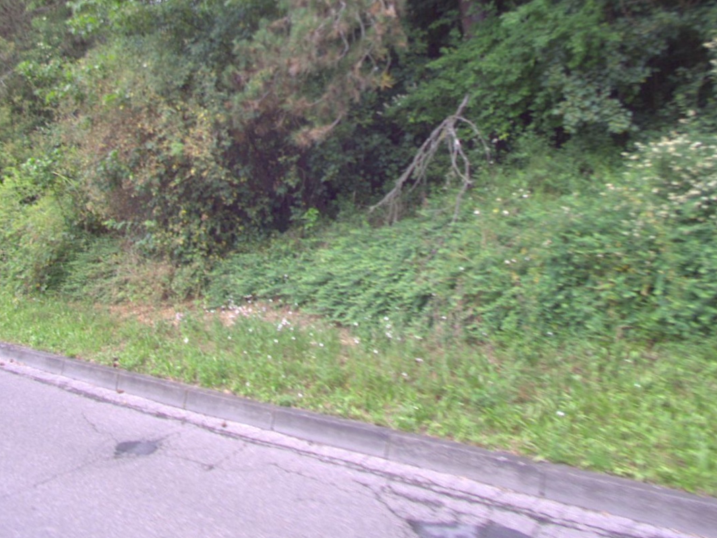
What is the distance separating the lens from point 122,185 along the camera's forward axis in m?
7.97

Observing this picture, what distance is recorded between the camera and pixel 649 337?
5322 mm

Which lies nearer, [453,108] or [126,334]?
[126,334]

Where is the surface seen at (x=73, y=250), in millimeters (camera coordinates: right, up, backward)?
(-4247, 258, -9599)

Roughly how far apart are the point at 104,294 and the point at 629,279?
252 inches

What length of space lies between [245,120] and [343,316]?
2617mm

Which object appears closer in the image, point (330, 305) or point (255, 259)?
point (330, 305)

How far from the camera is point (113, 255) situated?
9.33m

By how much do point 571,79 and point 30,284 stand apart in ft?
24.8

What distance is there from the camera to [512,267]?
19.7 feet

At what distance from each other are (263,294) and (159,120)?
8.65ft

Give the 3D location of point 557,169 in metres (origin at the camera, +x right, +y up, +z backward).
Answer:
(2.13, 1.06, -7.55)

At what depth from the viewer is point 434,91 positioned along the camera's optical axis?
8.11m

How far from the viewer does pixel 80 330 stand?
789 cm

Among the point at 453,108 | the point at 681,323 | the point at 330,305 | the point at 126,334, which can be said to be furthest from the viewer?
the point at 453,108

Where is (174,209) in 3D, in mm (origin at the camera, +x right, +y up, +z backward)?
(-2251, 708, -7997)

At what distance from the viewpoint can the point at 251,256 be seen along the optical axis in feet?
27.0

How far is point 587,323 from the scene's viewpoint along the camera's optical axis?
5561mm

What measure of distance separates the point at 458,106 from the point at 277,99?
2.28 metres

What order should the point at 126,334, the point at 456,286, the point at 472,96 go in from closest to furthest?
the point at 456,286
the point at 126,334
the point at 472,96

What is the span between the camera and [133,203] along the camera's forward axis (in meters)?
9.08

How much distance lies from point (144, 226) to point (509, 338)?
5439 millimetres

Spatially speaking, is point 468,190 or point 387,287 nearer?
point 387,287
